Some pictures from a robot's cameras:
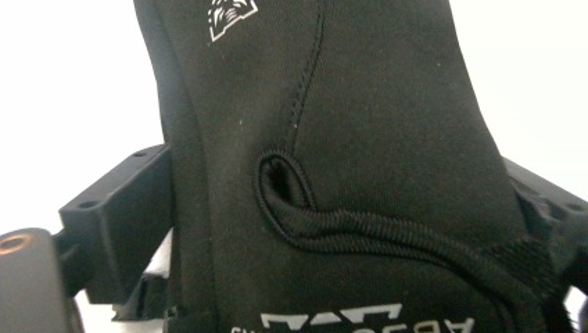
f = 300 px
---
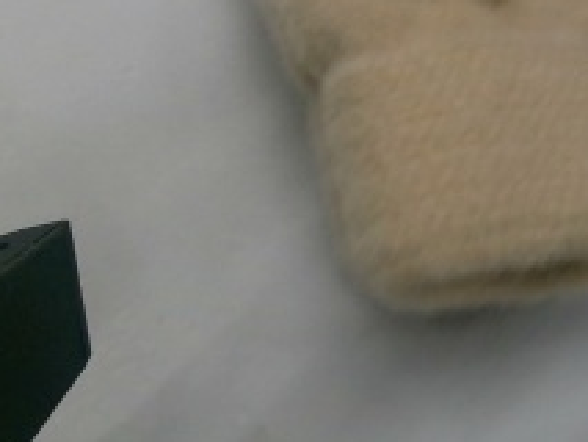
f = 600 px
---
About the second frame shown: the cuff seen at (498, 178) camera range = 11.5 cm
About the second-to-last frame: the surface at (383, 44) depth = 7.1 cm
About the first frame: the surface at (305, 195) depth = 6.6 cm
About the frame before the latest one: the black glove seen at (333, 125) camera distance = 6.8 cm
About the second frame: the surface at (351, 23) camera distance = 14.2 cm
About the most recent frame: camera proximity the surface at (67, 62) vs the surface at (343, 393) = the surface at (343, 393)
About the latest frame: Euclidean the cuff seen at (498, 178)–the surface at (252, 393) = 7.0 cm
